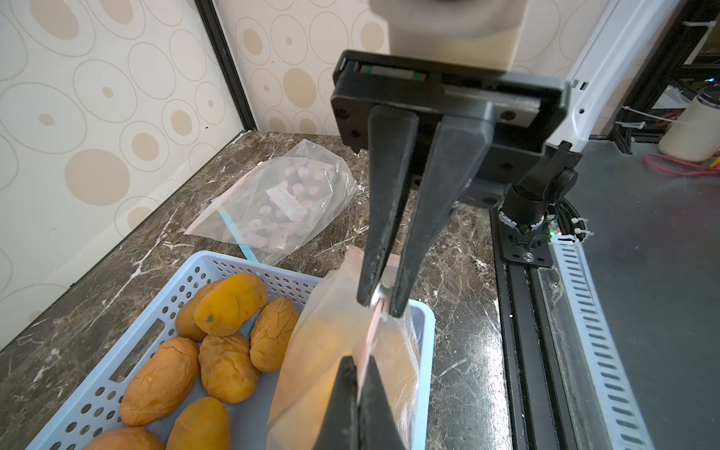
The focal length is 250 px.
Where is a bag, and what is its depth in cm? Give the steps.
Position in the image: (288, 197)
Endpoints: (234, 243), (339, 156)
Size in pixels = √((339 - 234)² + (243 - 156)²) = 136 px
True size ≈ 27.7 cm
Depth = focal length × true size / size in pixels = 250 × 27.7 / 136 = 50.9 cm
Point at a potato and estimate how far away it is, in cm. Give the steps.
Position in the image: (161, 385)
Endpoints: (141, 367), (182, 401)
Size in pixels = √((182 - 141)² + (401 - 367)²) = 53 px
True size ≈ 5.8 cm
Depth = focal length × true size / size in pixels = 250 × 5.8 / 53 = 27.4 cm
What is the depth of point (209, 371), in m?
0.289
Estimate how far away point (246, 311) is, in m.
0.301
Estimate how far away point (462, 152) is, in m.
0.098
